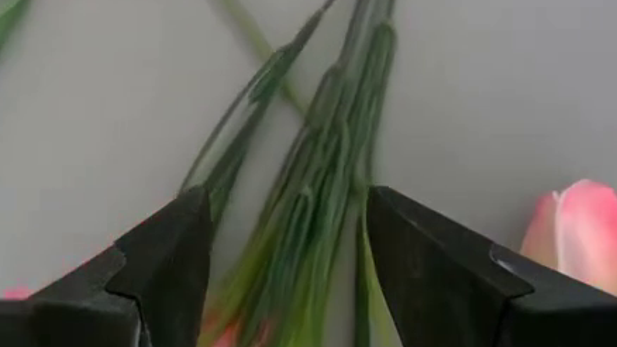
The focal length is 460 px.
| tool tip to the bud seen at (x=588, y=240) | 0.084m. |
